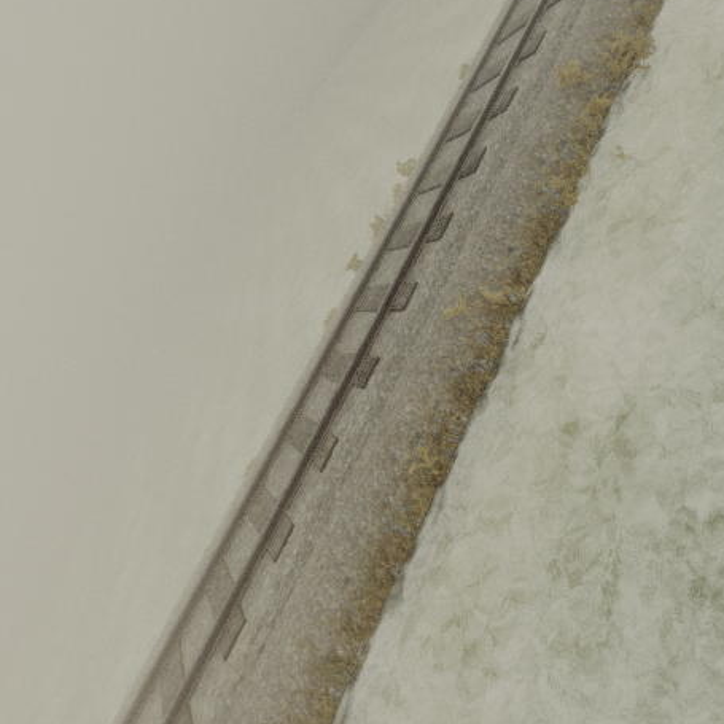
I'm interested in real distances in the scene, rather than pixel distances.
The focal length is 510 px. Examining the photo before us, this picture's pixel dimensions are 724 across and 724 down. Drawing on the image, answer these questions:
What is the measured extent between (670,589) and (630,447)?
139 centimetres

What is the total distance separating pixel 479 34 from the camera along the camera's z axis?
53.6 feet

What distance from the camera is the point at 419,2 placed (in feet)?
101

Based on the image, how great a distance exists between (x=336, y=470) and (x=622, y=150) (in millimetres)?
6182

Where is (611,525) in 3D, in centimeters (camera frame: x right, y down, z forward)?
(252, 163, 507)

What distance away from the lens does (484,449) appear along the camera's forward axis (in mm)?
6756

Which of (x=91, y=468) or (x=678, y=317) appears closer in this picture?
(x=678, y=317)

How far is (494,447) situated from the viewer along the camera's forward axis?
22.1 ft

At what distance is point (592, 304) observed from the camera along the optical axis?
665cm

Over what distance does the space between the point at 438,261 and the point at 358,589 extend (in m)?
4.91

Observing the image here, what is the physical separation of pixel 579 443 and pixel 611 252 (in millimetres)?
2831

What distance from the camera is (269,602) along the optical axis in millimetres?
7580

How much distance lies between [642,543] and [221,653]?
6048 mm

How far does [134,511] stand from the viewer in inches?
982

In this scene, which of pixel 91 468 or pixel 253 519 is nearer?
pixel 253 519

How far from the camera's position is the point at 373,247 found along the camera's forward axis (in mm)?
11832

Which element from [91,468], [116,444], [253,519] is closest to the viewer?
[253,519]

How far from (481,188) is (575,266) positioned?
7.44 ft

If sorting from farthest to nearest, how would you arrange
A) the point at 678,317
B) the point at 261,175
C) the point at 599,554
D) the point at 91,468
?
the point at 261,175, the point at 91,468, the point at 678,317, the point at 599,554

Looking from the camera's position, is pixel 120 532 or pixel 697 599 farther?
pixel 120 532

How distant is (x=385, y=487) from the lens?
6886mm
